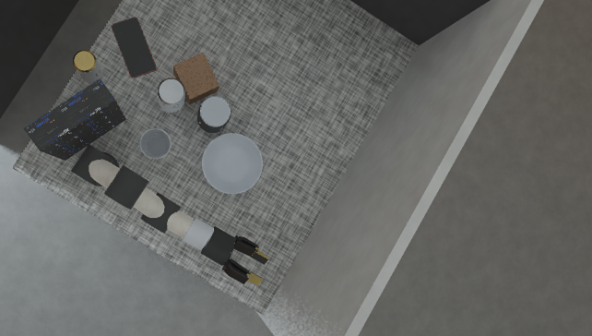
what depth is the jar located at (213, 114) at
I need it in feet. Close to 4.5 ft.
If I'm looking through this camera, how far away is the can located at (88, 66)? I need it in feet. I'd say 4.3 ft.
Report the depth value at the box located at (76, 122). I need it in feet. About 3.8 ft from the camera.
